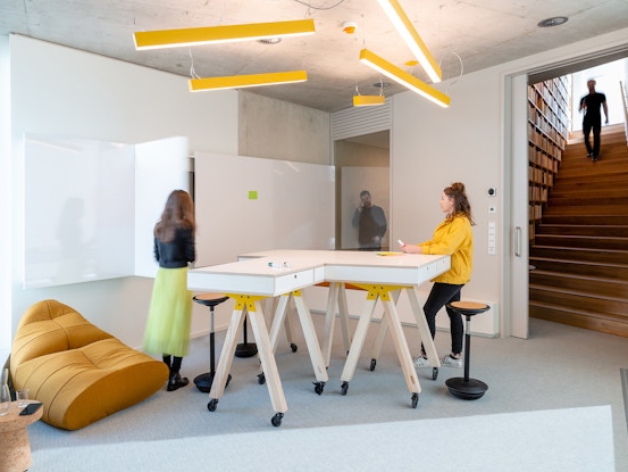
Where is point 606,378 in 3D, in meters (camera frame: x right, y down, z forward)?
(2.45, 1.19, 3.81)

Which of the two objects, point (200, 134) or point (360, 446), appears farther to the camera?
point (200, 134)

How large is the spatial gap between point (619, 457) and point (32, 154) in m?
4.86

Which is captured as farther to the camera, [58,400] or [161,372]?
[161,372]

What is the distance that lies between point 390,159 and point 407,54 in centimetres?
182

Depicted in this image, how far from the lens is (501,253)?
205 inches

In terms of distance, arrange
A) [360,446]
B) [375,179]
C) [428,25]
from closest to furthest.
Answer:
1. [360,446]
2. [428,25]
3. [375,179]

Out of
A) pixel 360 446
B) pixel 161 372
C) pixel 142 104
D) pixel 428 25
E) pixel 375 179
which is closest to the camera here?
pixel 360 446

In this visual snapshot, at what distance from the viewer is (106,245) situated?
14.5 ft

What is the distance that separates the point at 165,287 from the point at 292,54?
2761 millimetres

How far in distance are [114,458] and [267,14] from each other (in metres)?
3.48

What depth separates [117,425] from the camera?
2916mm

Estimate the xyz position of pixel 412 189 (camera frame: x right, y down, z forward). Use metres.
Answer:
(1.34, -0.63, 6.10)

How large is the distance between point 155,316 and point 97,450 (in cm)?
123

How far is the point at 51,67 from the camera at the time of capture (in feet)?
13.7

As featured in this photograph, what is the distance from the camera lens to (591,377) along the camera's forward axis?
3.84 m

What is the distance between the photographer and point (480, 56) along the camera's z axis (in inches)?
193

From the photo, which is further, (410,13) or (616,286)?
(616,286)

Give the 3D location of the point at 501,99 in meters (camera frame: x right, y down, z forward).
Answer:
(2.14, -1.56, 5.17)

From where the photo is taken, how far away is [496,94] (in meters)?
5.21

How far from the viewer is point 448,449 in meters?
2.66

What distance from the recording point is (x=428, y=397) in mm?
3439

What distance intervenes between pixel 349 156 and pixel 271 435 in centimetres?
515
